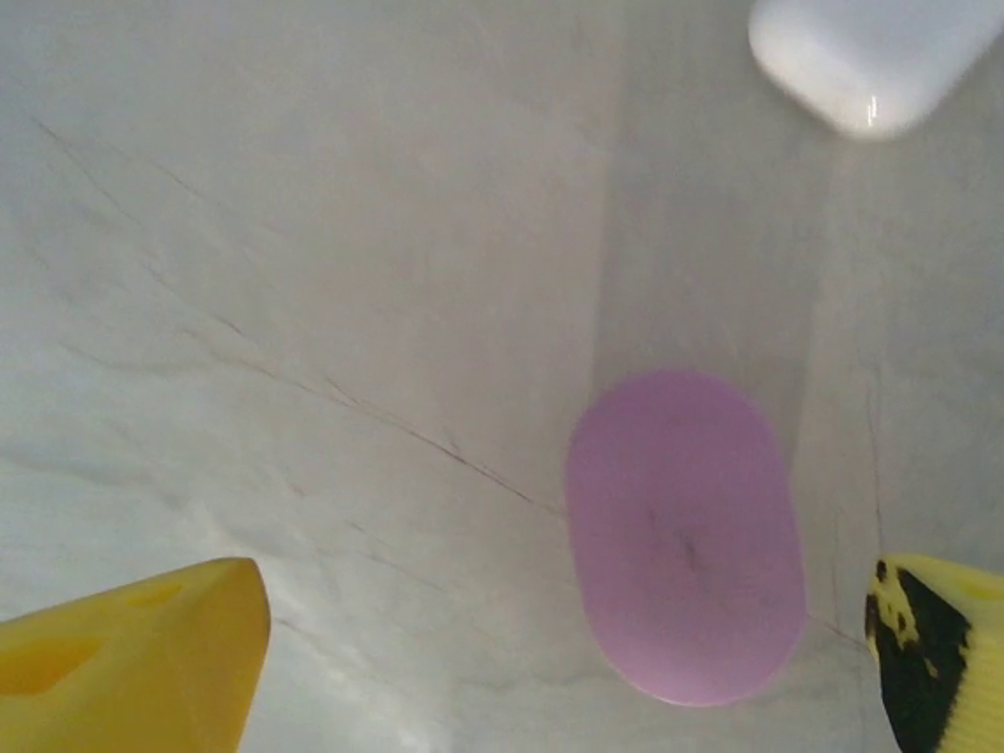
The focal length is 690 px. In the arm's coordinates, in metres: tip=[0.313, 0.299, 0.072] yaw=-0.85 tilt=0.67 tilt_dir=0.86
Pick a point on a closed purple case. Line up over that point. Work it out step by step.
Closed purple case: at (686, 533)
Spot straight below the gripper: (585, 564)
Offset right in the image ≈ 0.018 m
Offset up in the image ≈ 0.005 m
Image right, in the arm's axes = (cos(yaw), sin(yaw)) = (cos(-0.85), sin(-0.85)) = (0.660, -0.751)
Image up, in the arm's axes = (-sin(yaw), cos(yaw)) = (0.751, 0.660)
Move = offset right × image right + offset up × image up = 0.018 × (0.660, -0.751) + 0.005 × (0.751, 0.660) = (0.016, -0.010) m
New position = tip + move = (0.313, 0.299) + (0.016, -0.010) = (0.329, 0.289) m
Distance to move = √(0.016² + (-0.010)²) = 0.019 m
Lined up before moving (within 0.02 m)? 0.019 < 0.02, so yes
